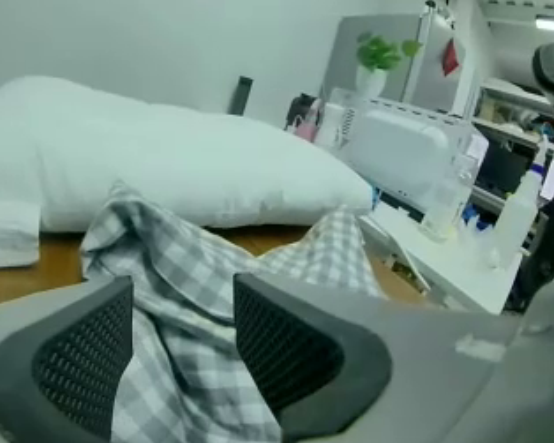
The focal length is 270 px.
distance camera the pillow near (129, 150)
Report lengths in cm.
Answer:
23.6 centimetres
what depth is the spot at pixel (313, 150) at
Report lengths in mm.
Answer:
475 millimetres
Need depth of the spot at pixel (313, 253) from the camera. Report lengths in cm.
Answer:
26.4 centimetres
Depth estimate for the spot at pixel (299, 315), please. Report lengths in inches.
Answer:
3.4 inches
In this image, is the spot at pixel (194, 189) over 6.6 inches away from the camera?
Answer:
yes
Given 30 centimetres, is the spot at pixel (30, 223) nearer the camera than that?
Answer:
yes
